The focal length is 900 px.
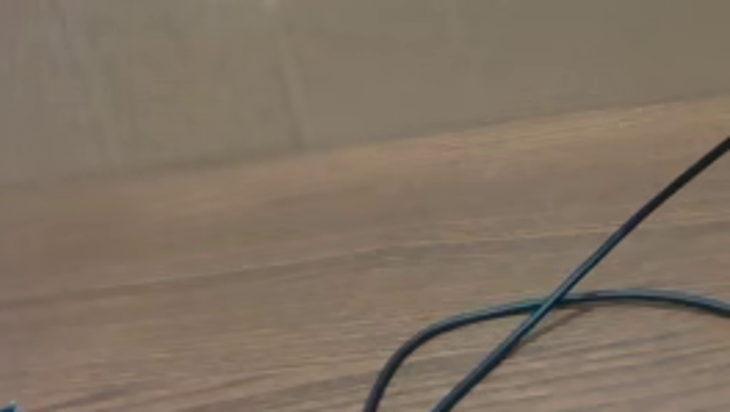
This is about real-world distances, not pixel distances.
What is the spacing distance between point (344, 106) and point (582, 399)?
0.334m

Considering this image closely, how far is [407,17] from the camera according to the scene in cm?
60.9

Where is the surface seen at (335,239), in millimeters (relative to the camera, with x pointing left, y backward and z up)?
(15, -539, -19)

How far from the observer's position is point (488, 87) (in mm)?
621

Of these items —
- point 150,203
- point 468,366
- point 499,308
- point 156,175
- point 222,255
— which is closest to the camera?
point 468,366

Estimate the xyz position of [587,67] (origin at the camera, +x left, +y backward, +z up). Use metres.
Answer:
(-0.154, -0.600, 0.095)

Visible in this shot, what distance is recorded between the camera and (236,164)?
675 millimetres

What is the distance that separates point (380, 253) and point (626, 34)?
230 mm

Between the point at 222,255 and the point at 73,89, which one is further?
the point at 73,89

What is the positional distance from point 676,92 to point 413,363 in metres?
0.301

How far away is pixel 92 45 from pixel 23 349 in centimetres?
24.3

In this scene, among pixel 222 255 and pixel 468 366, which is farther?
pixel 222 255

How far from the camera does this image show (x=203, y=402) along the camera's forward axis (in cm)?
43.2

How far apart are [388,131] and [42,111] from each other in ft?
0.838

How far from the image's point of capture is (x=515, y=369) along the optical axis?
1.306 ft

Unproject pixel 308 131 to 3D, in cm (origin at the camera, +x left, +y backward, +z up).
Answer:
(3.8, -66.3, 5.5)

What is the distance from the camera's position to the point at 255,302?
0.497 meters

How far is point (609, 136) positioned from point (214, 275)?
26.2cm

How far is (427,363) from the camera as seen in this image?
41.7 centimetres

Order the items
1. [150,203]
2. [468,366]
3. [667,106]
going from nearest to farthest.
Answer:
[468,366]
[667,106]
[150,203]

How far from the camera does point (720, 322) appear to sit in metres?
0.389

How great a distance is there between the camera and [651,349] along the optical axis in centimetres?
38.6
